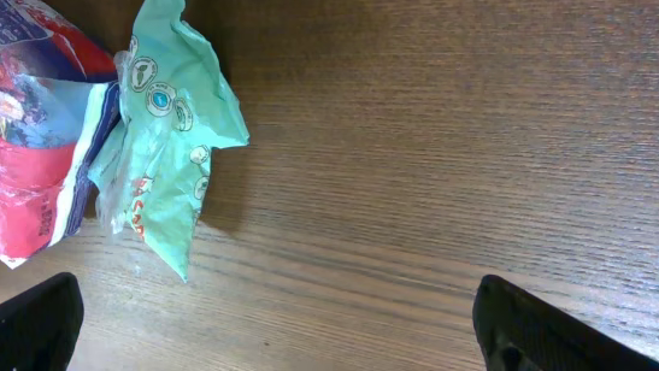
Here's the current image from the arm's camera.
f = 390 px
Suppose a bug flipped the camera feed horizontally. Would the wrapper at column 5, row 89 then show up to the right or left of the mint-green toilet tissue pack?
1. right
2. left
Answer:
1
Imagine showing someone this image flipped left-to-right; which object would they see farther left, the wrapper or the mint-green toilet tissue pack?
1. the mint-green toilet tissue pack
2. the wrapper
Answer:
1
